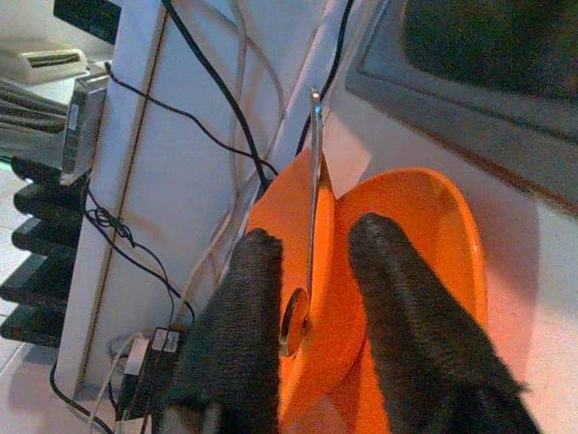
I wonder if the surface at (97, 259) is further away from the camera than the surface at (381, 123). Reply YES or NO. YES
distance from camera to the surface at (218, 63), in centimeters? 40.0cm
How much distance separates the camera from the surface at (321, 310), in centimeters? 13.7cm
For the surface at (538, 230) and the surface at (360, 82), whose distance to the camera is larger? the surface at (360, 82)
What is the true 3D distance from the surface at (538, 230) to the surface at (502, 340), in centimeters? 4.0cm
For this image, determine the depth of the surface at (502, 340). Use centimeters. 12.7cm
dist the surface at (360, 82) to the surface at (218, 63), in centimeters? 16.4cm
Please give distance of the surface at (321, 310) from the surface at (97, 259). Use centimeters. 46.2cm
